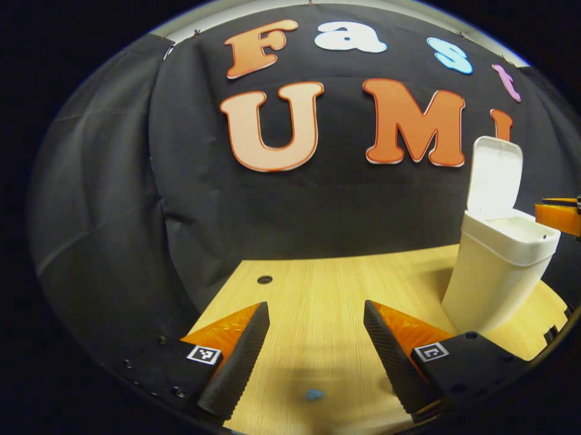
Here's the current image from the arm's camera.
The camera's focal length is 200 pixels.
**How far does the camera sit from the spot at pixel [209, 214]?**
26.8 inches

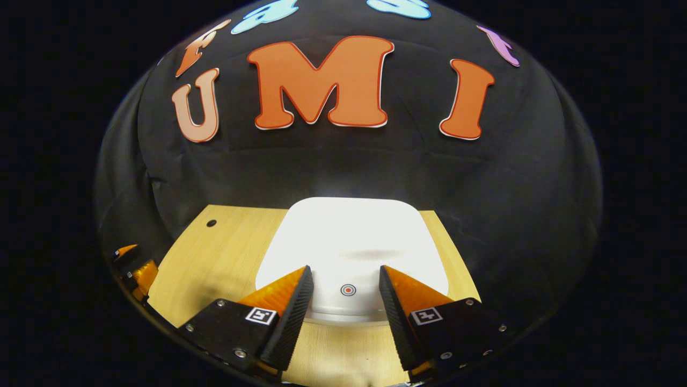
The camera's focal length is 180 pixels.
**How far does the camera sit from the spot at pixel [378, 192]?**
22.7 inches

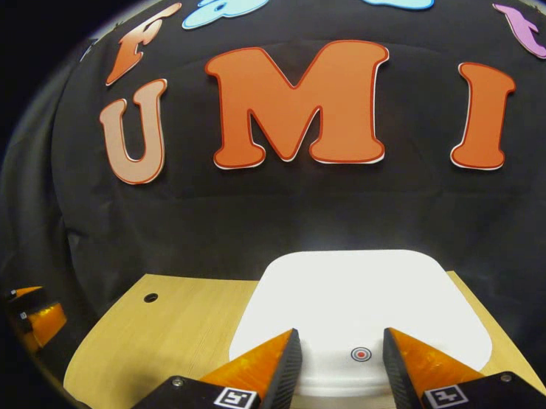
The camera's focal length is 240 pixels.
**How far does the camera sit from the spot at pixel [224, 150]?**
18.7 inches

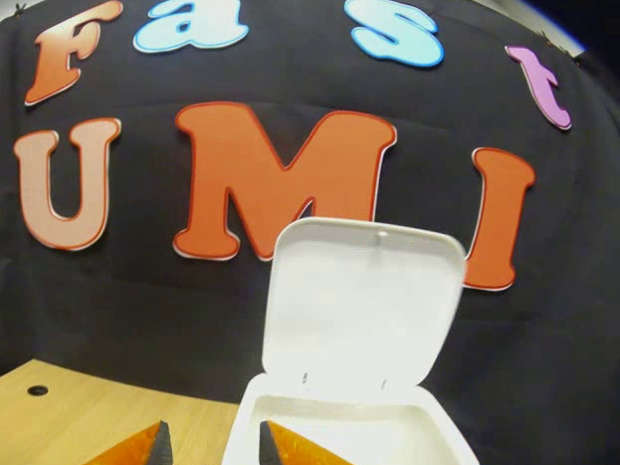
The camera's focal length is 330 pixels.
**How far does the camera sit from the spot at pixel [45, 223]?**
19.8 inches

